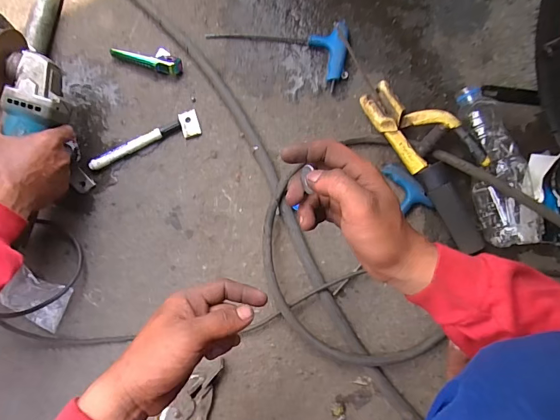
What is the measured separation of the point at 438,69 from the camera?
52.3 centimetres

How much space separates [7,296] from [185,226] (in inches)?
10.45

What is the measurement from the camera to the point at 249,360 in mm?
524

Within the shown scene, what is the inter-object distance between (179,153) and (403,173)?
1.027 feet

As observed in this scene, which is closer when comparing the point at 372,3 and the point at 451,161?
the point at 451,161

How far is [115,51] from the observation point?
541 millimetres

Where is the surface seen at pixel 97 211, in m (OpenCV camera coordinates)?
(-0.263, 0.003, 0.549)

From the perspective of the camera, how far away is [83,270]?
53.9cm

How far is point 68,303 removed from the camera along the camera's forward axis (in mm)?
536

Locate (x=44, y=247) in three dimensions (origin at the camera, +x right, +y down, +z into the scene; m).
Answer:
(-0.333, 0.054, 0.540)

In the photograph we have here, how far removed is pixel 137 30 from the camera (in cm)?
55.3

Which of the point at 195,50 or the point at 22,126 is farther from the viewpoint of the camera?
the point at 195,50

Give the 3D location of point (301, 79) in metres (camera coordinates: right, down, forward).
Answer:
(0.030, -0.185, 0.540)

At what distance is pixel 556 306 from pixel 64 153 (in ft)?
1.703

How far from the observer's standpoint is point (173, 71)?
542 millimetres

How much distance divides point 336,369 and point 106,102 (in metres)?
0.497

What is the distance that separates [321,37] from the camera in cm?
52.6

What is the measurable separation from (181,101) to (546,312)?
1.601 ft

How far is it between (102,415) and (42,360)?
1.127 ft

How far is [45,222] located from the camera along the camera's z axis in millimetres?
534
